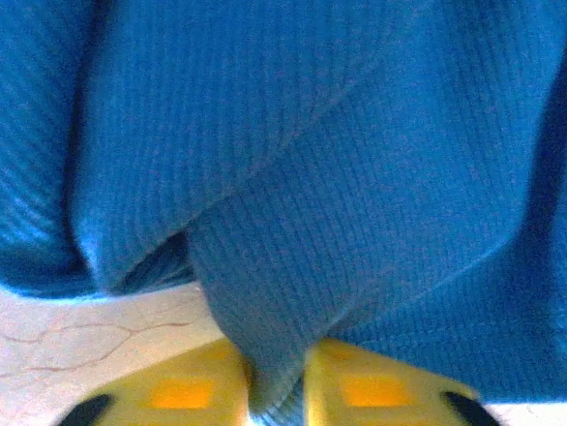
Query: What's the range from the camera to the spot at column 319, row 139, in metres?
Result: I'd estimate 0.067 m.
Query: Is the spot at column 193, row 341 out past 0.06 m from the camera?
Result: yes
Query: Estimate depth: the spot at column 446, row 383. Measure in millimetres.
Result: That's 67 mm.
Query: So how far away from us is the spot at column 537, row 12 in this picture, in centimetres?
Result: It's about 6.9 cm away.
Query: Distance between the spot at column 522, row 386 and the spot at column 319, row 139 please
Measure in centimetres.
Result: ~8.2 cm
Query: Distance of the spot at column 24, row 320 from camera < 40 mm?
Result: no
